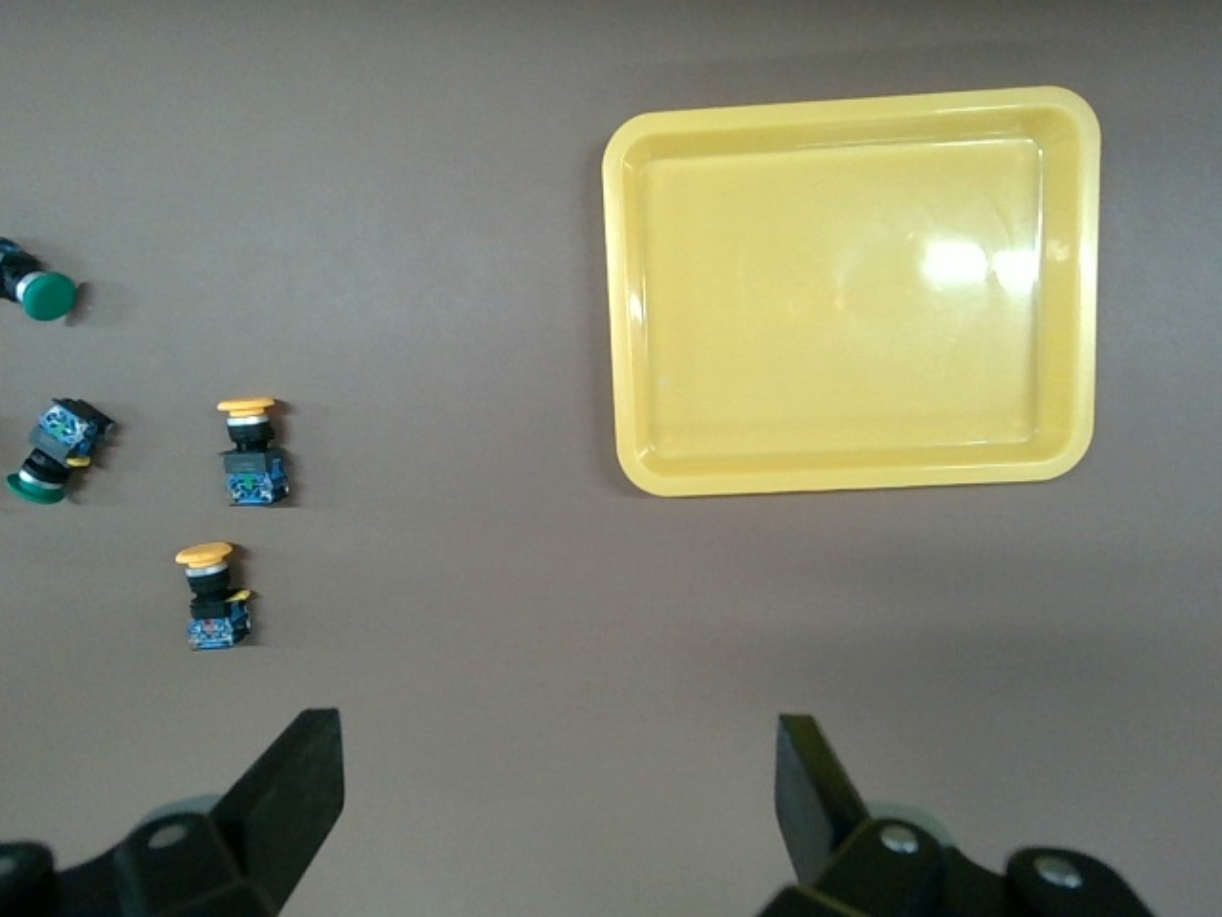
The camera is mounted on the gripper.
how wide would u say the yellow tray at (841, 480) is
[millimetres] 335
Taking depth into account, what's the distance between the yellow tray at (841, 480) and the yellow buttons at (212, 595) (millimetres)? 485
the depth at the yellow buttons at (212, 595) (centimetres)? 57.1
